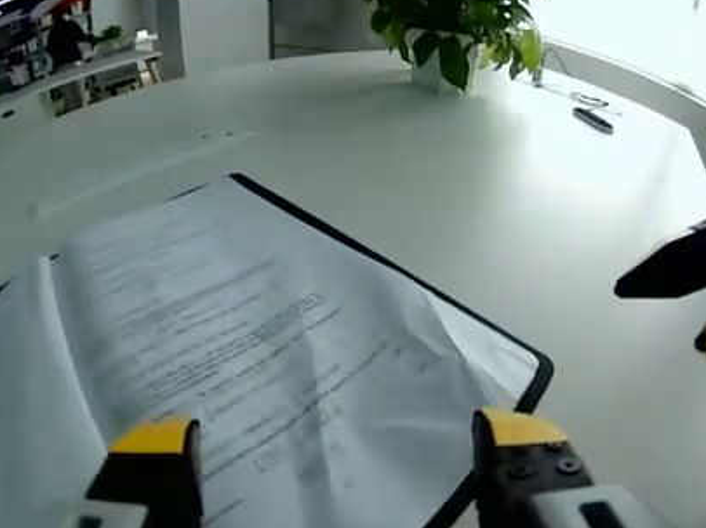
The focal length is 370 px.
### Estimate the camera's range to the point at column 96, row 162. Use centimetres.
~38.6cm

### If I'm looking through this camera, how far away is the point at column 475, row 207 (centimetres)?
~30.8cm

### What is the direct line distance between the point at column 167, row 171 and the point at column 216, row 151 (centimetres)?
~6.4cm

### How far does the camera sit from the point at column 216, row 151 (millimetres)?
~391mm

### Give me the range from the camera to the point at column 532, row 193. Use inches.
~13.3in

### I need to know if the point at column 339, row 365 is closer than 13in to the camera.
yes

